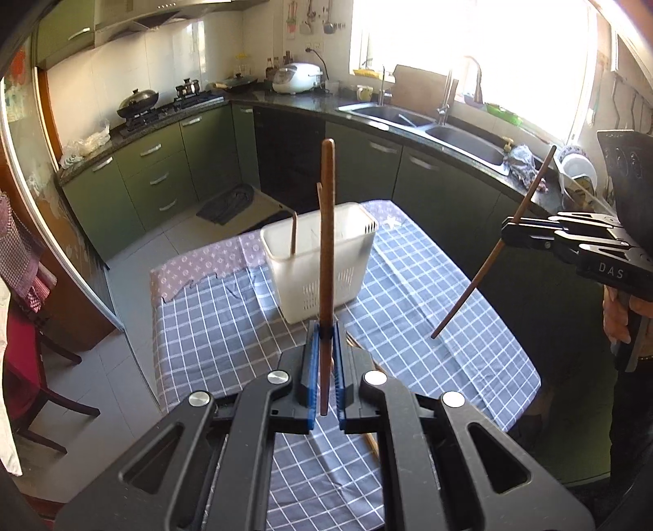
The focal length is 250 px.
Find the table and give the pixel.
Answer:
(428,326)

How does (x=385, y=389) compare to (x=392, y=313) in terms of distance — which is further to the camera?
(x=392, y=313)

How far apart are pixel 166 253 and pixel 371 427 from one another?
1768 mm

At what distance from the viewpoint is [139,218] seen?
4.459ft

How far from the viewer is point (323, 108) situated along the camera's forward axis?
3.373 ft

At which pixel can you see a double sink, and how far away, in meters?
(449, 130), 0.988 meters

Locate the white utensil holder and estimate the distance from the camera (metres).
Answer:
(298, 280), 0.313 metres

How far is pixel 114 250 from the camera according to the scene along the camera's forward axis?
4.260ft

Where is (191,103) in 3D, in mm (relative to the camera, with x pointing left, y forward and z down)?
(925, 1285, -1137)

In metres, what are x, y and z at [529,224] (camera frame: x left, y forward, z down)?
(-0.156, 0.142, -0.033)

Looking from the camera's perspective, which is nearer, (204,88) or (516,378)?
(516,378)

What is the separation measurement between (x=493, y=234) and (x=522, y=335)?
51.0 centimetres

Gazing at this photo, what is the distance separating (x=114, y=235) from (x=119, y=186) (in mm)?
351

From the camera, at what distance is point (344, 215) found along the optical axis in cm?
34.8

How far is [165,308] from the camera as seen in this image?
0.396m

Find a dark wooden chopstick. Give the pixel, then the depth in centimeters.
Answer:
[326,228], 10.8 centimeters

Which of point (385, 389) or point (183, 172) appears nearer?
point (385, 389)

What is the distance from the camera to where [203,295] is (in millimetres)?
423

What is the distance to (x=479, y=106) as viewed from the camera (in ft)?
2.998

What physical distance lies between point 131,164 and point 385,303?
161.3 centimetres

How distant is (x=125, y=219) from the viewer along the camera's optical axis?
4.147ft
